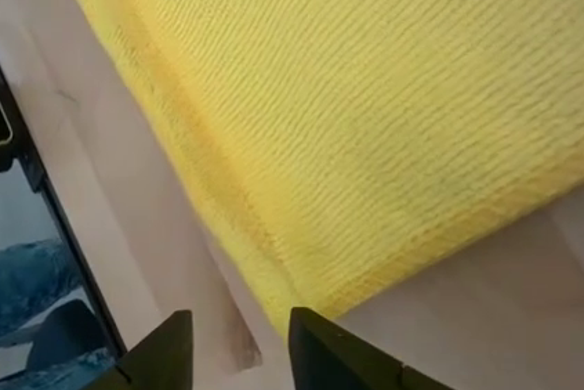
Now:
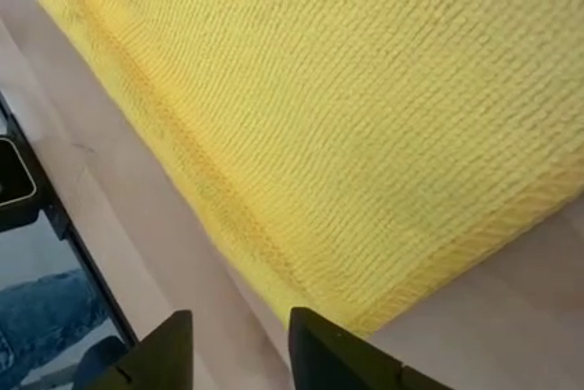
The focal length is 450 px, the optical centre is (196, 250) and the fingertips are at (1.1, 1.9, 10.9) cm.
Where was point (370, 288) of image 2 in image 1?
[347, 267]
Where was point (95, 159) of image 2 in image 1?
[77, 109]
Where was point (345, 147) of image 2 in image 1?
[342, 120]
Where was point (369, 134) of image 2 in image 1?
[368, 109]
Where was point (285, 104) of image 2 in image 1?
[284, 69]
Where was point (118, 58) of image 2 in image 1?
[114, 3]
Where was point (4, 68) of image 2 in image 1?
out of view
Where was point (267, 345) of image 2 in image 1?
[235, 316]
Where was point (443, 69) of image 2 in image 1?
[452, 49]
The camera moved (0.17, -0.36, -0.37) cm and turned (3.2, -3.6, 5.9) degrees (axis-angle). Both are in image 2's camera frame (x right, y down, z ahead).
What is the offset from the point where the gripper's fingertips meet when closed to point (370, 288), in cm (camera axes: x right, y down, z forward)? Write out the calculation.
In image 1: (347, 267)
Lens distortion: small
With the camera's turn undone = (347, 267) rotated by (-3.2, 3.6, -5.9) degrees = (382, 275)
Disparity in y = 275 − 288 = -13 px
Pixels from centre = 275 − 250 = 25 px
Depth = (focal length × move down − pixels from centre × move ahead) ÷ disparity = (450 × (-0.36) − 25 × (-0.37)) ÷ (-13) = (-162 − (-9.25)) ÷ (-13) = -152.75 ÷ (-13) = 11.8 cm
Right of the camera = (x − centre x) × depth ÷ focal length = (370 − 196) × 11.8 ÷ 450 = 4.6 cm
Down from the camera = (y − centre y) × depth ÷ focal length = (288 − 250) × 11.8 ÷ 450 = 1.0 cm
From the fingertips = (right, down, depth) − fingertips = (4.6, 1.0, 11.8) − (1.1, 1.9, 10.9) = (3.5, -0.9, 0.9) cm
Between the fingers? maybe
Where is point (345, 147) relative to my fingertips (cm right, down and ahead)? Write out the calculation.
In image 1: (342, 120)
Lens distortion: small
With the camera's turn undone = (342, 120) rotated by (-3.2, 3.6, -5.9) degrees = (358, 129)
Disparity in y = 129 − 147 = -18 px
Pixels from centre = 129 − 250 = -121 px
Depth = (focal length × move down − pixels from centre × move ahead) ÷ disparity = (450 × (-0.36) − (-121) × (-0.37)) ÷ (-18) = (-162 − 44.77) ÷ (-18) = -206.77 ÷ (-18) = 11.5 cm
Right of the camera = (x − centre x) × depth ÷ focal length = (345 − 196) × 11.5 ÷ 450 = 3.8 cm
Down from the camera = (y − centre y) × depth ÷ focal length = (147 − 250) × 11.5 ÷ 450 = -2.6 cm
From the fingertips = (right, down, depth) − fingertips = (3.8, -2.6, 11.5) − (1.1, 1.9, 10.9) = (2.7, -4.5, 0.6) cm
Between the fingers? no
